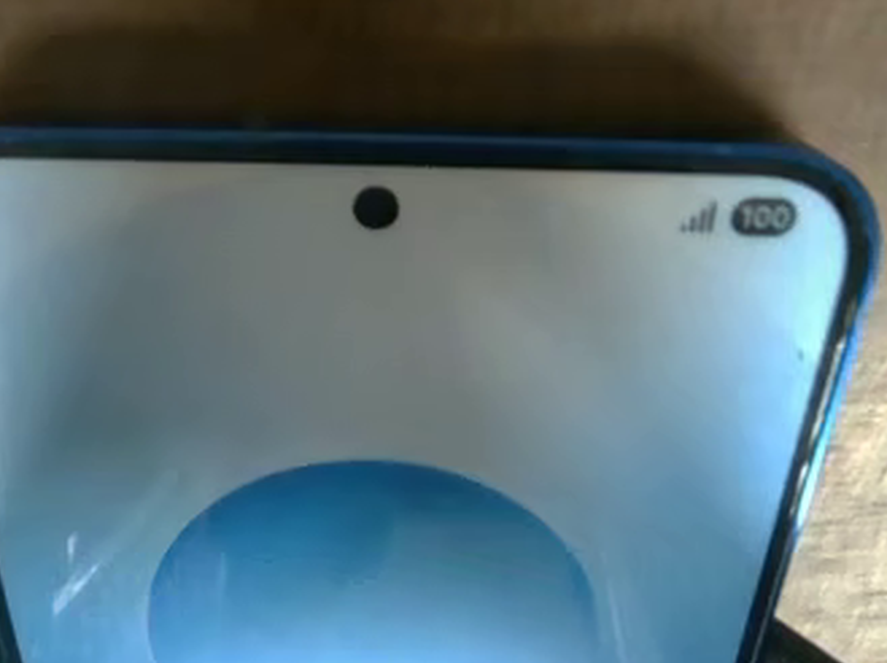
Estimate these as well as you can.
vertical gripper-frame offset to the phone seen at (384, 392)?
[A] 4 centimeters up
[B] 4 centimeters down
[A]
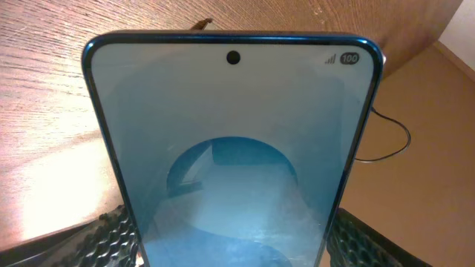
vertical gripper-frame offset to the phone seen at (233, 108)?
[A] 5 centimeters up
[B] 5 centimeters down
[A]
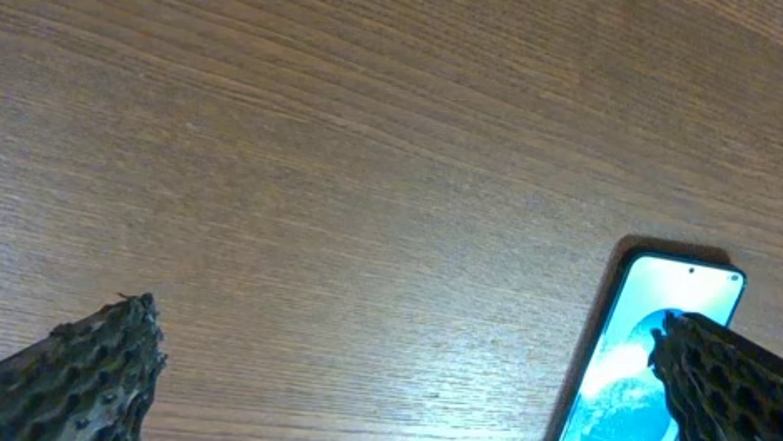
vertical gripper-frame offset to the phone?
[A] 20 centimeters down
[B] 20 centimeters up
[A]
